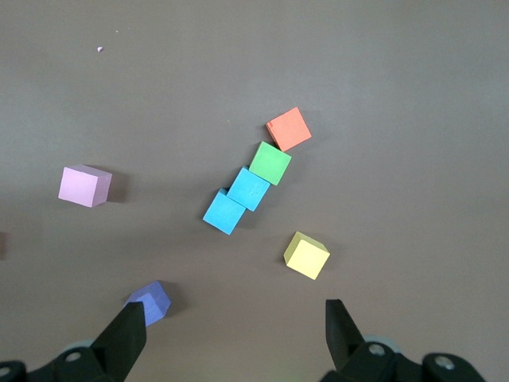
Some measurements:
Should the gripper move to the right or to the left in order to line up with the yellow block at (306, 255)?
[A] right
[B] left
A
Which sideways move, left or right, gets the gripper away from the orange block at (289, 130)?
[A] right
[B] left
B
Should the gripper move up or down in the image if it needs to get away from the orange block at (289, 130)?
[A] up
[B] down
B
Assuming the yellow block at (306, 255) stays put, should the orange block at (289, 130) be carried down or up in the picture to reach it?
[A] down
[B] up
A
